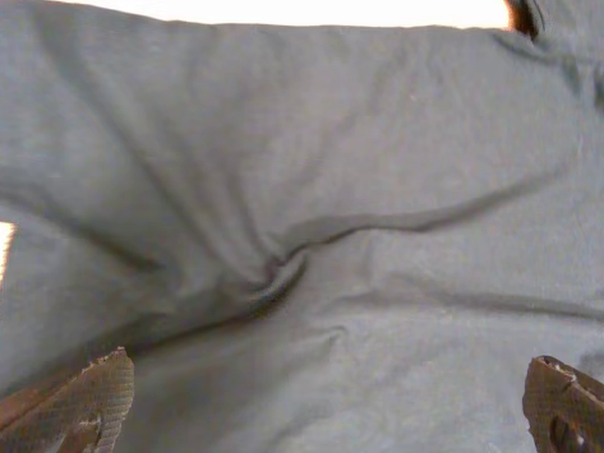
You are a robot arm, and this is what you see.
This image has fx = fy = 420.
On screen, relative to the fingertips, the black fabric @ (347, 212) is higher.
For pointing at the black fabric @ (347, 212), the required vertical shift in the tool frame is down.
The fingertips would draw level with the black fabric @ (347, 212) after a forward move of 0.195 m.
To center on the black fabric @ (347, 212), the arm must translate right.
